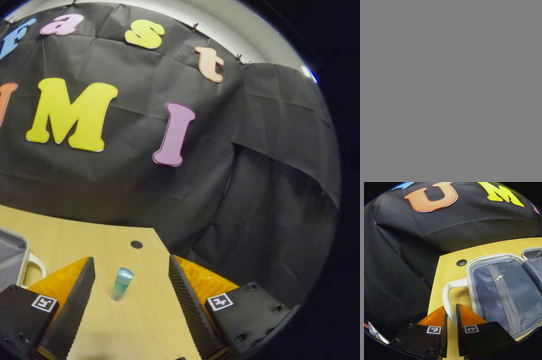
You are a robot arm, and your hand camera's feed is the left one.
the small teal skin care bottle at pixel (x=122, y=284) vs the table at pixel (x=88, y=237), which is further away table
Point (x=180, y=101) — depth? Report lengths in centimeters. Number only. 74.6
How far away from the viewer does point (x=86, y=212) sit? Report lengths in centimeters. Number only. 70.5
